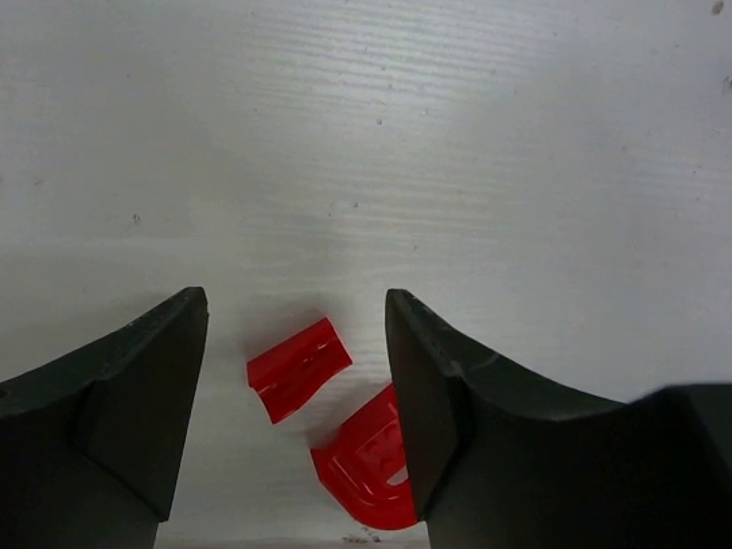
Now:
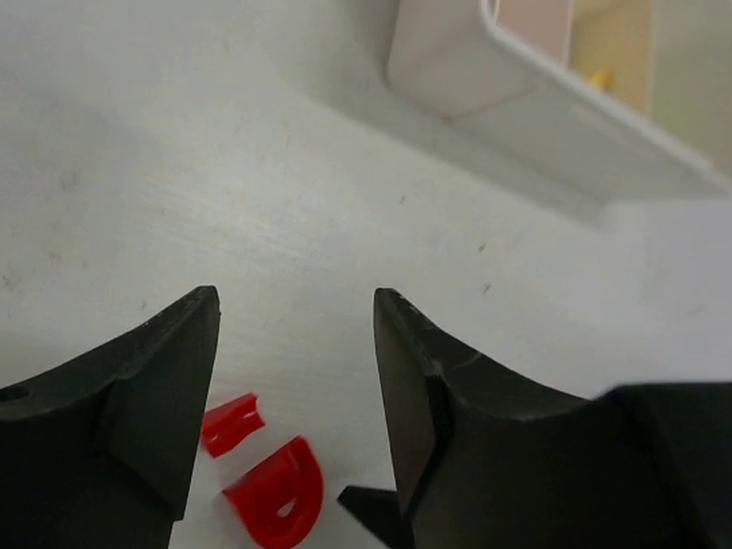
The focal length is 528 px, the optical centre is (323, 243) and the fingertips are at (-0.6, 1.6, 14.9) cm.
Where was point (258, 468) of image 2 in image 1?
[355, 419]
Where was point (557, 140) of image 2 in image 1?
out of view
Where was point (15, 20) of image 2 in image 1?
out of view
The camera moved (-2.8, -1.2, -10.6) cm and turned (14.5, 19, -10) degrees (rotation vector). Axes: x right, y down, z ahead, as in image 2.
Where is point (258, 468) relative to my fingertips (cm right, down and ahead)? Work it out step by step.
In image 1: (355, 419)
Lens distortion: small
Without the rotation = (355, 419) rotated by (-14.5, -19, 10) degrees = (117, 586)
Parallax in x = 117 - 258 = -141 px
Pixels from centre = 117 - 323 = -206 px
Depth = (focal length * move right - pixels from centre * move ahead) / parallax = (528 * (-2.8) - (-206) * (-10.6)) / (-141) = (-1478.4 - 2183.6) / (-141) = -3662 / (-141) = 26.0 cm
Right of the camera = (x - centre x) * depth / focal length = (258 - 323) * 26.0 / 528 = -3.2 cm
Down from the camera = (y - centre y) * depth / focal length = (468 - 243) * 26.0 / 528 = 11.1 cm
From the fingertips = (right, down, depth) - fingertips = (-3.2, 11.1, 26.0) - (-0.6, 1.6, 14.9) = (-2.6, 9.5, 11.1) cm
Between the fingers? no
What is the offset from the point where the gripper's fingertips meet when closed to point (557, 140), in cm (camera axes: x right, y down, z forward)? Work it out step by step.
In image 1: out of view, so can't triangulate
Depth ≈ 32.6 cm
Right of the camera ≈ 14.6 cm
Down from the camera ≈ -6.4 cm
From the fingertips = (right, down, depth) - fingertips = (14.6, -6.4, 32.6) - (-0.6, 1.6, 14.9) = (15.2, -8.0, 17.7) cm
Between the fingers? no
